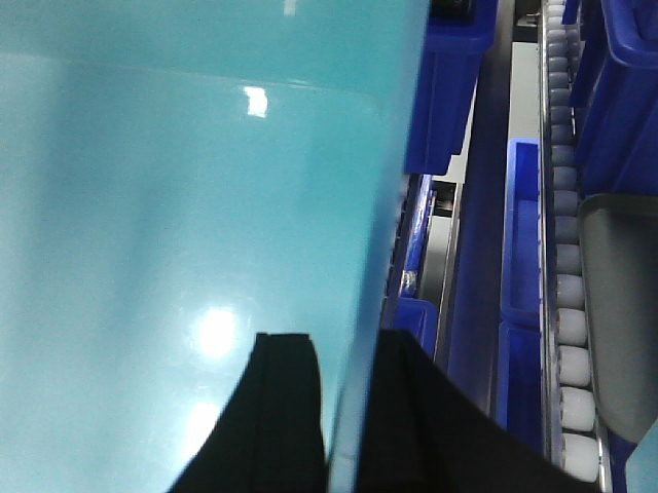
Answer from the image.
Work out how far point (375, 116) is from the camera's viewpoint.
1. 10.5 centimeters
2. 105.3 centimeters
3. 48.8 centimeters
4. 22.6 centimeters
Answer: 4
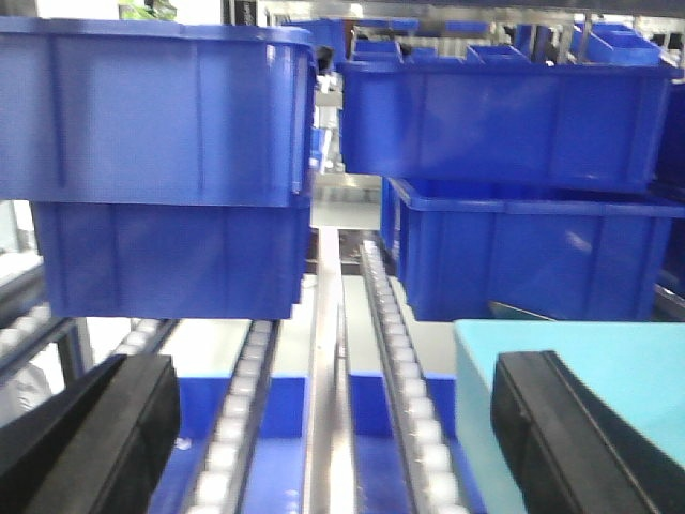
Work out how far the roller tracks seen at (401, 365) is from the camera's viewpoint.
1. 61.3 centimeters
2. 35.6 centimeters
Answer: 1
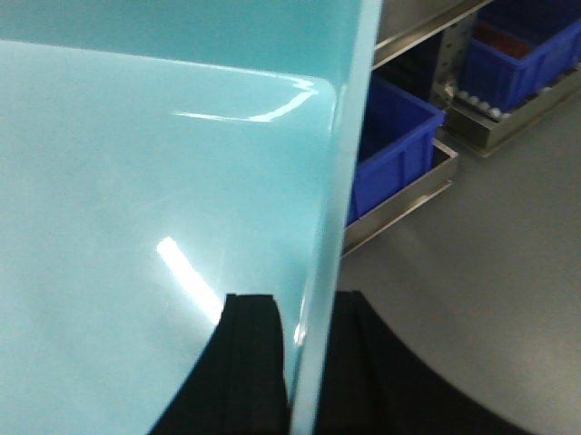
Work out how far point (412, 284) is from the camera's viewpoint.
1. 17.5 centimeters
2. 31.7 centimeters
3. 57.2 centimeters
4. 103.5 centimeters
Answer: 4
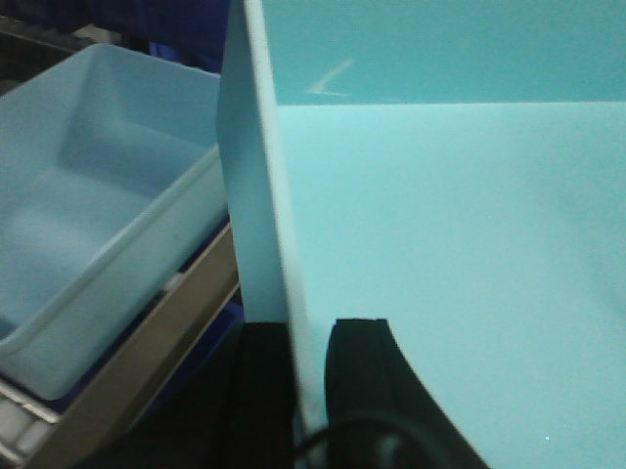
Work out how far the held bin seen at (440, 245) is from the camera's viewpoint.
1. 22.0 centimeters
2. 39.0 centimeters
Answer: 1
